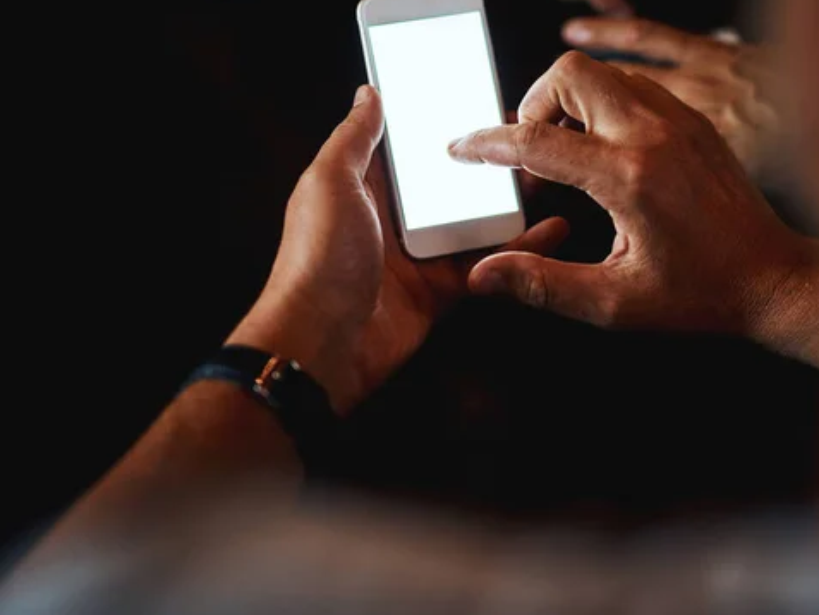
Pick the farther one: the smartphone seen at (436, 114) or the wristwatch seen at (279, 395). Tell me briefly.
That would be the smartphone.
